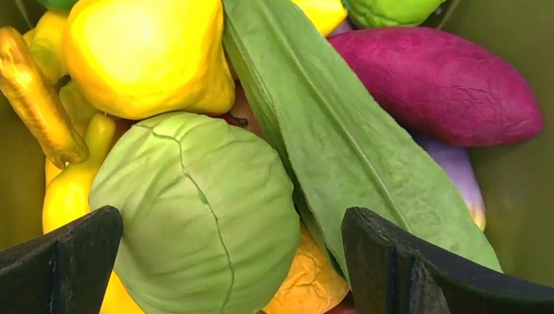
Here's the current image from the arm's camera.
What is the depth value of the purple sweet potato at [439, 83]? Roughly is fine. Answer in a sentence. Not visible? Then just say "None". It's 19 centimetres away.
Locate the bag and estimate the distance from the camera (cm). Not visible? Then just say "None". None
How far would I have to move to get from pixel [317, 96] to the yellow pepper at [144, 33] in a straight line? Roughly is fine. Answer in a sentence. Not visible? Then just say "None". I'd say 7 centimetres.
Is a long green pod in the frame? Yes
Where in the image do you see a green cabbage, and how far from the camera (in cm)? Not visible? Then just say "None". [203, 210], 14 centimetres
